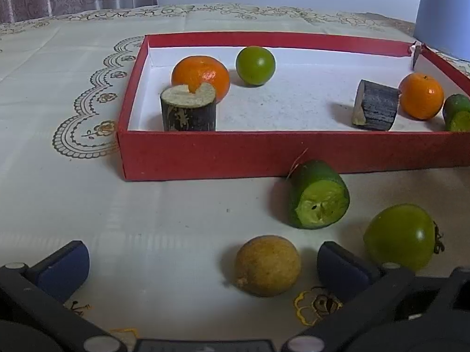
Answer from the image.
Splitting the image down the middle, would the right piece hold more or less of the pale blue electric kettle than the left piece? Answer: More.
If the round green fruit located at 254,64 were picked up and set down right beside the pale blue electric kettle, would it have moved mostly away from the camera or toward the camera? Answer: Away from the camera.
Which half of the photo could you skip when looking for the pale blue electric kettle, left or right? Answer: Left.
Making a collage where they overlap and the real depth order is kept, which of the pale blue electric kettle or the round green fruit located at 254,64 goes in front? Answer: The round green fruit.
